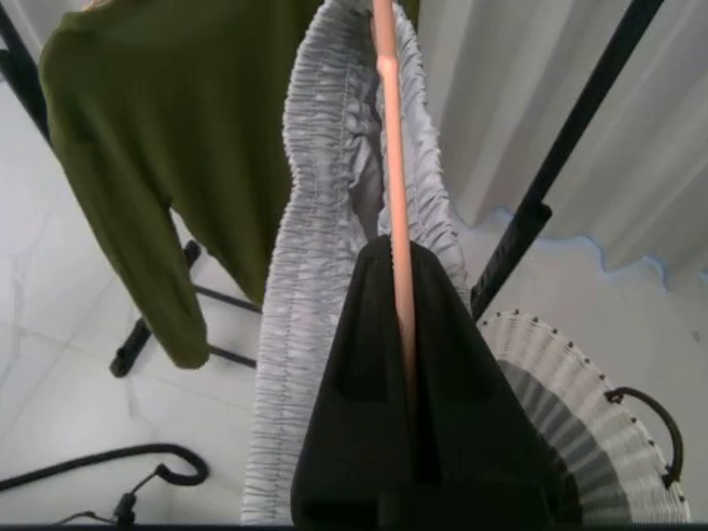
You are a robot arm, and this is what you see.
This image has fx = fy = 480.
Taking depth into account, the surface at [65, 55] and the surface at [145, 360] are 932 millimetres apart.
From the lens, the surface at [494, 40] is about 954 millimetres away.
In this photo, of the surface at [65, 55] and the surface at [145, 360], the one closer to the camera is the surface at [65, 55].
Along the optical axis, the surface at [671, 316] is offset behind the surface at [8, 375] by 203 millimetres.
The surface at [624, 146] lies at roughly 1082 millimetres from the camera.
